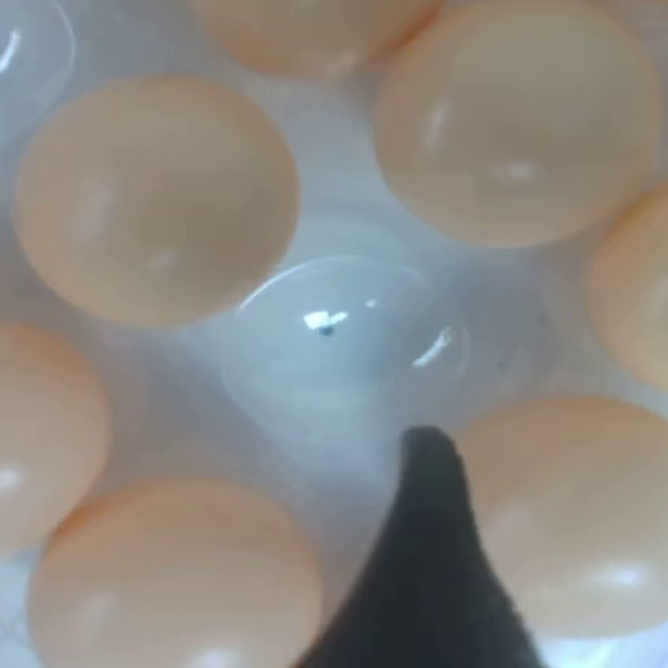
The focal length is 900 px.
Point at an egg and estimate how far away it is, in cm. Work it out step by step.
Position in the image: (604, 525)
Endpoints: (573, 397), (635, 631)
Apparent size = √((635 − 573)² + (631 − 397)²) = 242 px
Real size ≈ 4.0 cm
Depth = focal length × real size ÷ apparent size = 900 × 4.0 ÷ 242 = 14.9 cm
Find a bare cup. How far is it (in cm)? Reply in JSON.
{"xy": [347, 344], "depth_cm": 18.5}
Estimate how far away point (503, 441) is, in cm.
15.8
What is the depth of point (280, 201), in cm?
15.0
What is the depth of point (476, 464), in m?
0.101
